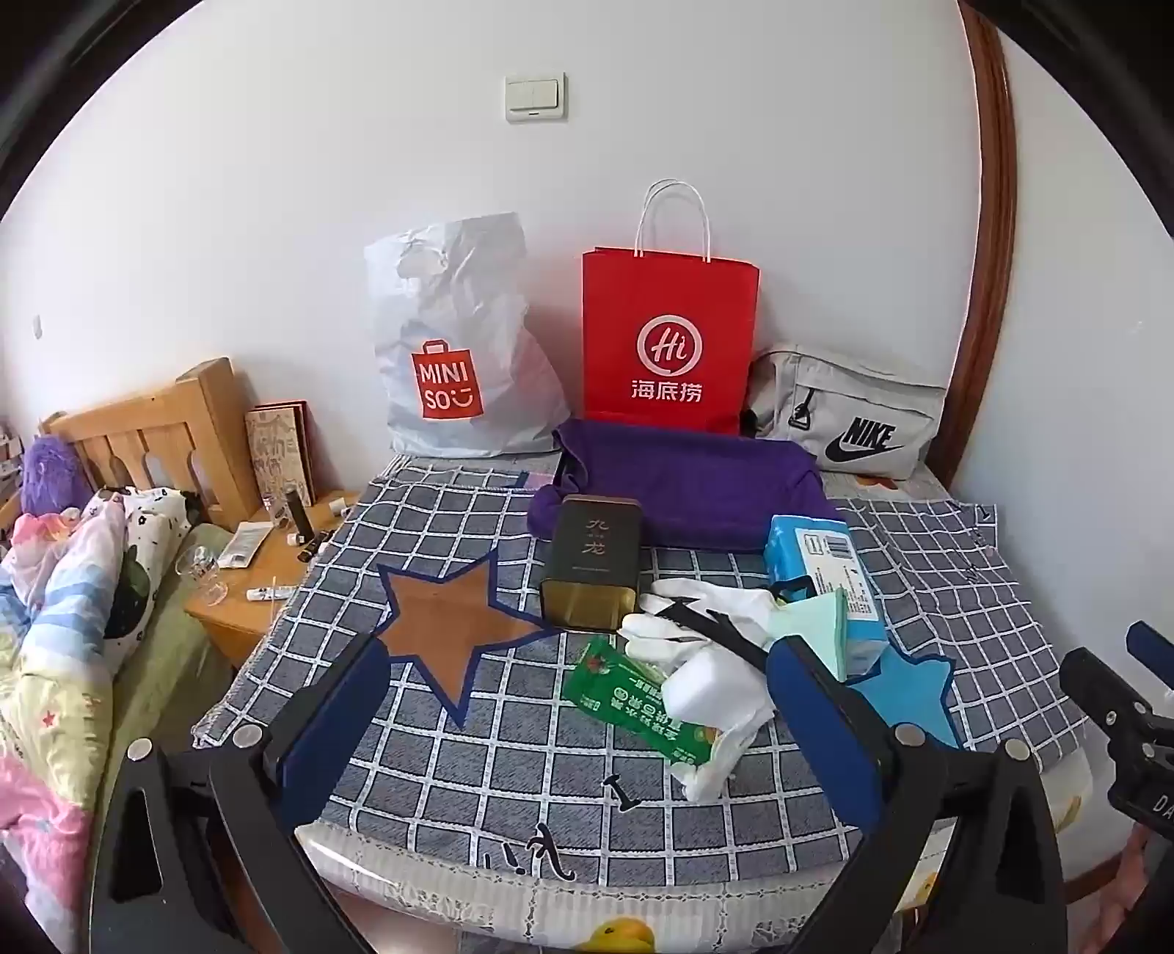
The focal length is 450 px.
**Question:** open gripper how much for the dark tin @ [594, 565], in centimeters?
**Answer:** ~7.8 cm

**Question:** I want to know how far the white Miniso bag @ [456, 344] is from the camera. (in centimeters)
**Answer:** ~48.2 cm

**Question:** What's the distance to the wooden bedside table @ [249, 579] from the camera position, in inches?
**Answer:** ~25.0 in

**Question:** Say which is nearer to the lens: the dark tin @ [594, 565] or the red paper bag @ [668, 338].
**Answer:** the dark tin

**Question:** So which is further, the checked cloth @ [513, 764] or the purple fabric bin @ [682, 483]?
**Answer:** the purple fabric bin

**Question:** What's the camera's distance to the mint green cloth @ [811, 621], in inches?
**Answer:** ~11.7 in

